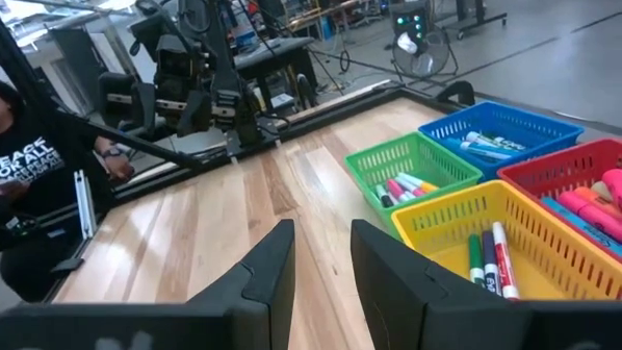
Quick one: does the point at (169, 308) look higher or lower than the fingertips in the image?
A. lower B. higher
A

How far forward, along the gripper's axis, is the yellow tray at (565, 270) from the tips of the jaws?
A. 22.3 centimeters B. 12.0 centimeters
B

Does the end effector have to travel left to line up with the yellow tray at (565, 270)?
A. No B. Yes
A

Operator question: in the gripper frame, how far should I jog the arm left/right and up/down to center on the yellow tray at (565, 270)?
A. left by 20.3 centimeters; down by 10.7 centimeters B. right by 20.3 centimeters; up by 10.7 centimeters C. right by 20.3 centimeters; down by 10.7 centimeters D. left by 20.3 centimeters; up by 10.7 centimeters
C

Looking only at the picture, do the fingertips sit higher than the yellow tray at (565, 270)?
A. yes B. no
A

